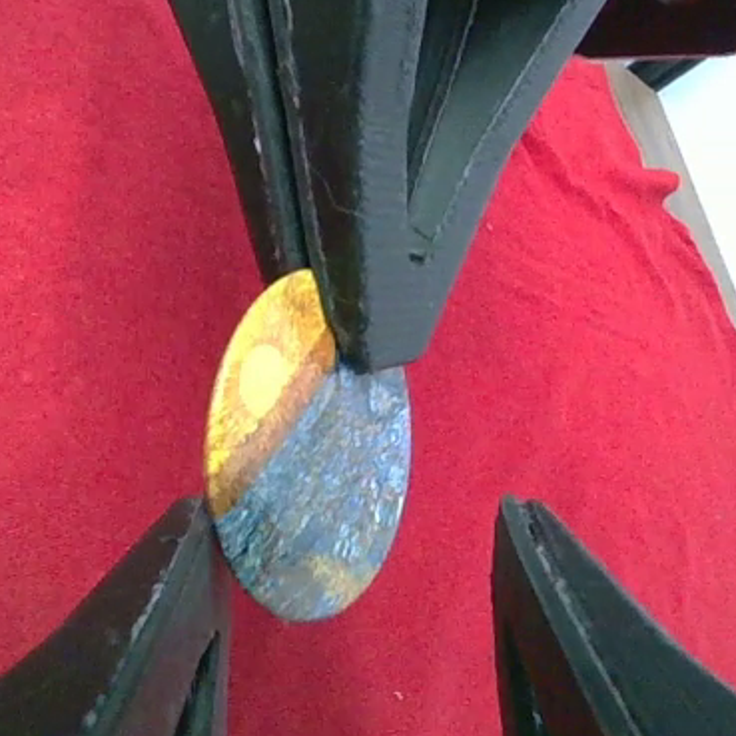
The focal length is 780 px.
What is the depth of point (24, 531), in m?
0.176
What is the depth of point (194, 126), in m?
0.279
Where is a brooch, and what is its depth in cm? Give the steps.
Position in the image: (310, 477)
Edge pixels: (308, 270), (308, 621)
Size in the image = 621 - 270 = 351 px
Actual size ≈ 4.3 cm
Depth = focal length * actual size / size in the image = 780 * 4.3 / 351 = 9.6 cm
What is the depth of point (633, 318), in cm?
45.2
